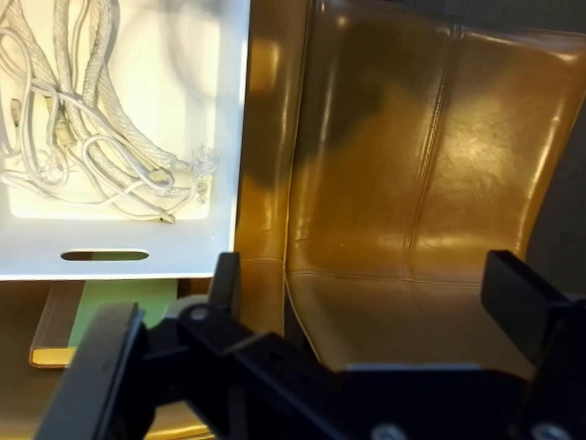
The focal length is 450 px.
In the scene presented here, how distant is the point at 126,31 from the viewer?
0.54 metres

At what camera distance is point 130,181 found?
59.8 cm

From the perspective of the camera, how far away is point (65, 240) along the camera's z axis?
22.19 inches

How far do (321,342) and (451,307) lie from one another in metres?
0.24

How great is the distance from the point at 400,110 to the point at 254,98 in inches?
8.45

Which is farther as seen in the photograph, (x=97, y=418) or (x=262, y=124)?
(x=262, y=124)

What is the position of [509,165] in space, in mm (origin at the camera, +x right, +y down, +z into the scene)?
(343, -87, 718)

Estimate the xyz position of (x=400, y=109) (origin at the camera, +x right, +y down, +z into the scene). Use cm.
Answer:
(15.6, -16.0, 65.3)

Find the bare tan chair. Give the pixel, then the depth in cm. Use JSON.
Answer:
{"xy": [370, 208], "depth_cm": 69.1}

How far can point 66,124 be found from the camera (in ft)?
1.86

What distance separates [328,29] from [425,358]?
45.7 cm

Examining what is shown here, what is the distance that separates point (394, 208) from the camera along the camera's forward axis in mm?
699

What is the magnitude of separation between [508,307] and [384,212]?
0.56 meters

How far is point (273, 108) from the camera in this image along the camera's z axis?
61.2 centimetres

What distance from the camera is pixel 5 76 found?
0.51 meters

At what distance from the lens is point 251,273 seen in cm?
64.3

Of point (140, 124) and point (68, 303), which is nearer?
point (68, 303)

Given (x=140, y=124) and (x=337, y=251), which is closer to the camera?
(x=140, y=124)
